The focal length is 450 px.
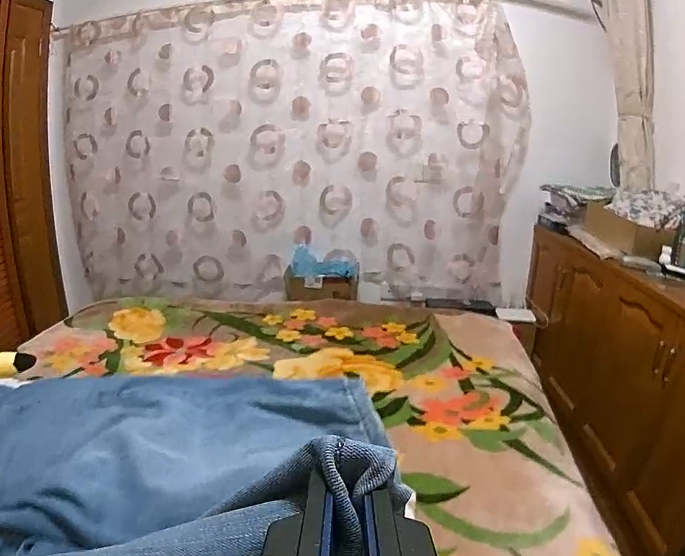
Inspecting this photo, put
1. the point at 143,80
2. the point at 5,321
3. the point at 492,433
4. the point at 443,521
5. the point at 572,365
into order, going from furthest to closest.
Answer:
the point at 143,80
the point at 572,365
the point at 5,321
the point at 492,433
the point at 443,521

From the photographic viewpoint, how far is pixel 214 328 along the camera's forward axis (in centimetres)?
128.4

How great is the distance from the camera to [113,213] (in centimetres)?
199.9

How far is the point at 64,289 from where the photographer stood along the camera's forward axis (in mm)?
2073

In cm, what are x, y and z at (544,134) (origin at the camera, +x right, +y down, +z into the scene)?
(88.5, -68.3, 183.6)

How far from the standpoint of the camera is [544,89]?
1.778 m

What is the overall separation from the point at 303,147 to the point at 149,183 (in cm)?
72.9

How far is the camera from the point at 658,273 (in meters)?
1.210

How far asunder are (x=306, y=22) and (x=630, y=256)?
1.580 m

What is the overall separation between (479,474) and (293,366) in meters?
0.530

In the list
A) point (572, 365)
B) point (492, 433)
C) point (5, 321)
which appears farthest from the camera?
point (572, 365)

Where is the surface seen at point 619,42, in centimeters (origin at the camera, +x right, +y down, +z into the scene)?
(111.8, -105.9, 144.8)

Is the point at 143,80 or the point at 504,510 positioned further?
the point at 143,80

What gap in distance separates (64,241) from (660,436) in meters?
2.612

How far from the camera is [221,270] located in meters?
2.071

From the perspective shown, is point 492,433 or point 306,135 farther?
point 306,135

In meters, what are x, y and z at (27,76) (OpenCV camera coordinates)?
(-1.455, -1.054, 1.611)

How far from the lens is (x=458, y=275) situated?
6.523ft

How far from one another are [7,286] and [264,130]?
4.008ft

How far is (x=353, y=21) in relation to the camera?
1764 mm

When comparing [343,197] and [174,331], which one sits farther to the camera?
[343,197]

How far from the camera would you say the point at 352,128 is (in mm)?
1903

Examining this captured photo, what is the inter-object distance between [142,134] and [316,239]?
0.965 m
